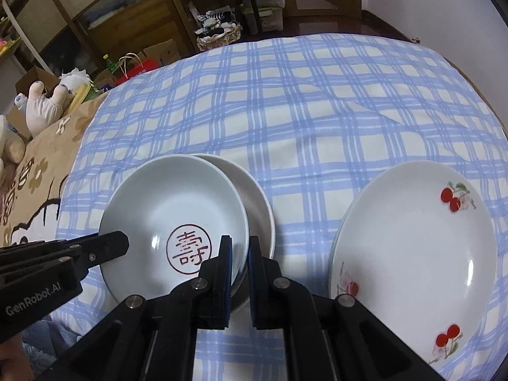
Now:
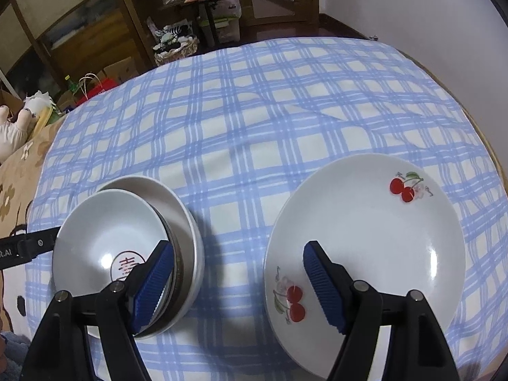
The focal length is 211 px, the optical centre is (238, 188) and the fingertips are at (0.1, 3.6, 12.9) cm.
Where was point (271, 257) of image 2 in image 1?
[338, 252]
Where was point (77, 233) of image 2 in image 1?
[130, 201]
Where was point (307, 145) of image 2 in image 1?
[368, 145]
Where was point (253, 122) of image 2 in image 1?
[319, 115]
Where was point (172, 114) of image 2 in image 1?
[232, 98]
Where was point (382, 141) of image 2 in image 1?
[435, 149]
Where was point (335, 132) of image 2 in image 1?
[395, 136]
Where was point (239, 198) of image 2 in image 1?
[304, 190]
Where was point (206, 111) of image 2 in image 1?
[268, 98]
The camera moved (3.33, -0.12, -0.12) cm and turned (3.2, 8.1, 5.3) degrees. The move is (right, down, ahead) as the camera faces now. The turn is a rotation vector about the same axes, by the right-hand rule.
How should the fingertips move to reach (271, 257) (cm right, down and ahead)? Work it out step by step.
In image 1: (338, 252)
Lens distortion: too large to triangulate
Estimated depth ≈ 13.9 cm
Right of the camera ≈ 2.2 cm
Down from the camera ≈ 4.8 cm
From the fingertips = (right, down, depth) - fingertips = (2.2, 4.8, 13.9) - (0.1, 3.6, 12.9) = (2.1, 1.2, 1.0) cm
Is that point where the fingertips would close? maybe
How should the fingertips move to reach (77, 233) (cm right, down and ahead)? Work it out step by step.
In image 1: (130, 201)
Lens distortion: too large to triangulate
Estimated depth ≈ 14.3 cm
Right of the camera ≈ -14.3 cm
Down from the camera ≈ 4.0 cm
From the fingertips = (right, down, depth) - fingertips = (-14.3, 4.0, 14.3) - (0.1, 3.6, 12.9) = (-14.4, 0.4, 1.4) cm
Is that point where the fingertips would close? no
